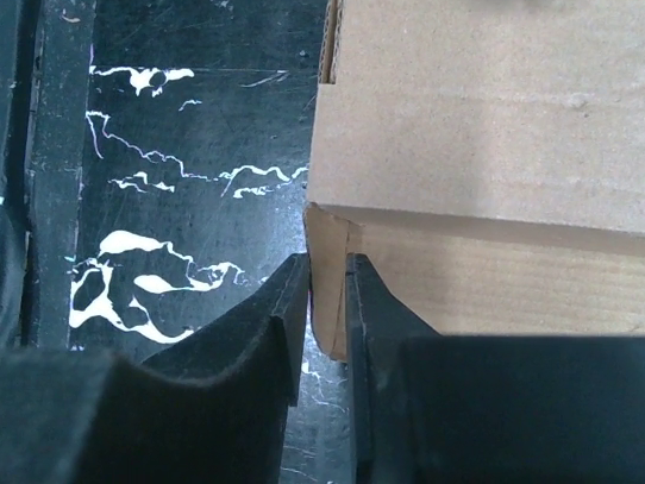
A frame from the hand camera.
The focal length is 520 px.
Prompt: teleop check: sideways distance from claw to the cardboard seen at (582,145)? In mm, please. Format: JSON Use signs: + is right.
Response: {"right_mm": 62}

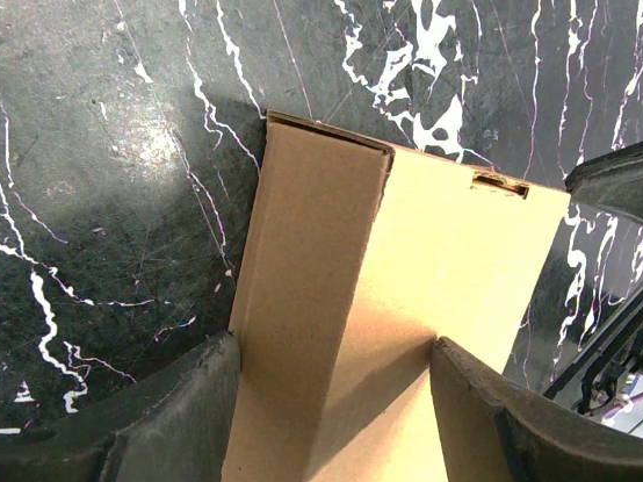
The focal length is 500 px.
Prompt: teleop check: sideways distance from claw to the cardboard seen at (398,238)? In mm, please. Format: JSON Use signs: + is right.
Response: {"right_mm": 16}

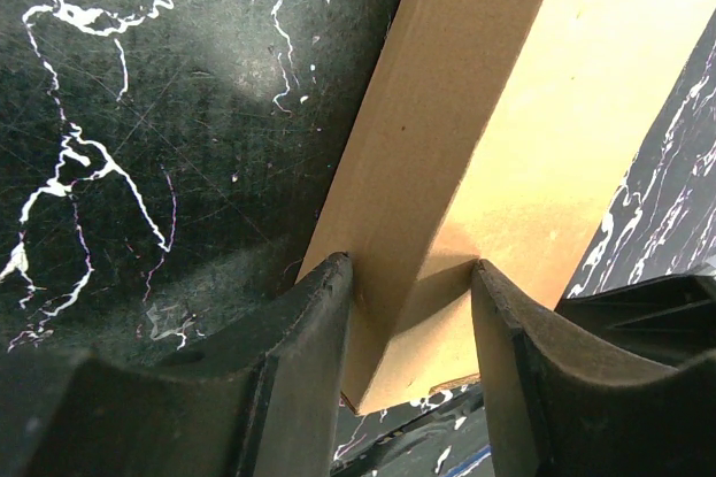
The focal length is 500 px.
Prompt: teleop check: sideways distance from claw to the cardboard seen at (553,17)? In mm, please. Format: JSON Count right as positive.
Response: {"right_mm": 33}

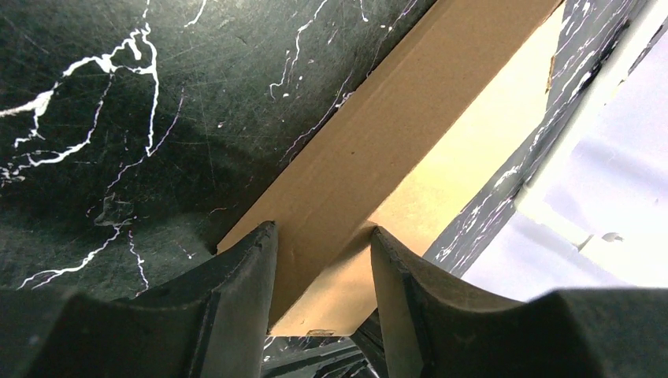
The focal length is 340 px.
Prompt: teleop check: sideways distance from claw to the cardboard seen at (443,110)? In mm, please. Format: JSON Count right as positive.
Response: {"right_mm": 50}

